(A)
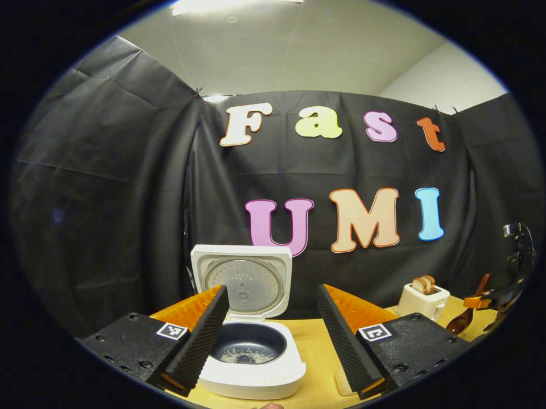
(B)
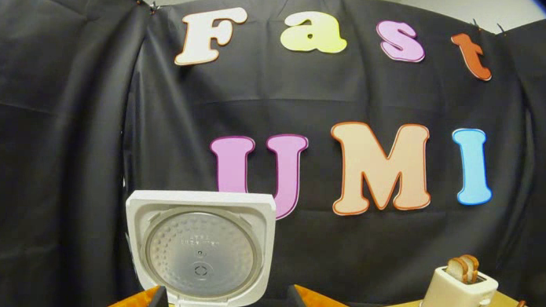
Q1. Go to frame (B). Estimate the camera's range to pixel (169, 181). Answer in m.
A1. 0.799

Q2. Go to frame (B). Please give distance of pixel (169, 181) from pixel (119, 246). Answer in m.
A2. 0.335

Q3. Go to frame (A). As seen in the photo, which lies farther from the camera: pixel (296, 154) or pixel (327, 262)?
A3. pixel (296, 154)

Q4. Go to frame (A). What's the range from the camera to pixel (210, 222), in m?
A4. 0.888

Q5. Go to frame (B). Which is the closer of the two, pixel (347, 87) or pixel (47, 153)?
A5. pixel (47, 153)

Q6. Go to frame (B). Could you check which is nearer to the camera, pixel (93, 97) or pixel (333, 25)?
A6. pixel (93, 97)

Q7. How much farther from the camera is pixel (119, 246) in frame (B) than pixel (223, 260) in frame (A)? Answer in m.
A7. 0.312

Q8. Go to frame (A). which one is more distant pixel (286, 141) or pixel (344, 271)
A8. pixel (286, 141)

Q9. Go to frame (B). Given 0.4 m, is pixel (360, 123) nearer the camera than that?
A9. No

